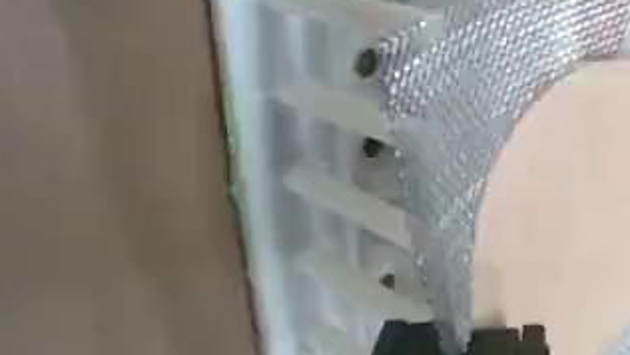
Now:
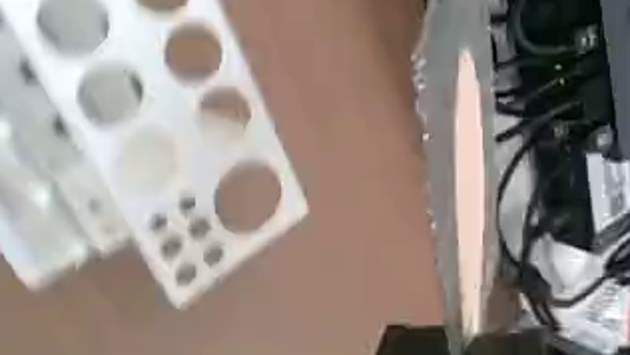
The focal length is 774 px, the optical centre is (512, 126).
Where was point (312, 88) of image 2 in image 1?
hidden
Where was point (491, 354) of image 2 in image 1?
on the gripper
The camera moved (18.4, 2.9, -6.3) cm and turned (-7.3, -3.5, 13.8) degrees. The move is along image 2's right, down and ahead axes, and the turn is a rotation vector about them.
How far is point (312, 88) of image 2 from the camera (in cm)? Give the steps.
Match in image 1: hidden, so can't triangulate
Estimated depth ~ 44.4 cm
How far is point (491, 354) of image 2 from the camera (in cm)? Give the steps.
Match in image 1: it moves with the camera, so can't triangulate
Estimated depth ~ 13.7 cm
